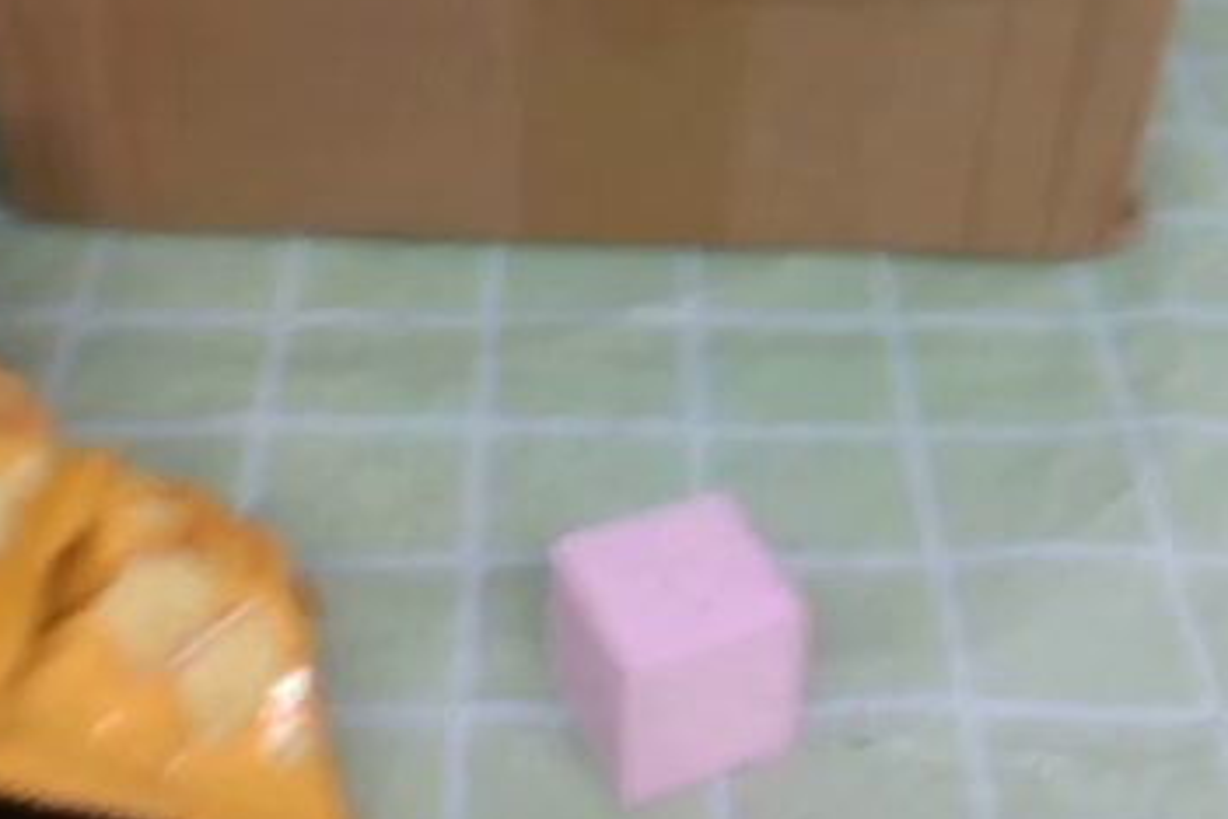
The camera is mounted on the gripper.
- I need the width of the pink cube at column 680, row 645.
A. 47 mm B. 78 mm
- A
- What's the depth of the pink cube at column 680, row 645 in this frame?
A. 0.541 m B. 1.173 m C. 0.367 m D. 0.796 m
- C
